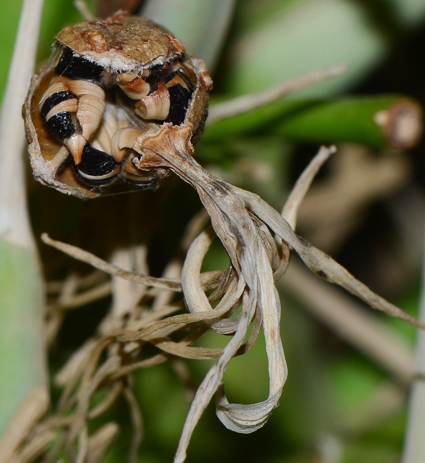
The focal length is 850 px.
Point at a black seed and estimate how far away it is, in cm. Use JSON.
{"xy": [77, 67], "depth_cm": 8.3}
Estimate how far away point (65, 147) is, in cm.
8.2
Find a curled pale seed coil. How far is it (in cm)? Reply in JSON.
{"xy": [88, 105], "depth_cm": 8.1}
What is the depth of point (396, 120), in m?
0.11
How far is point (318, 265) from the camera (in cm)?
8.6
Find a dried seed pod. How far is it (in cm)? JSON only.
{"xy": [110, 104], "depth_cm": 8.8}
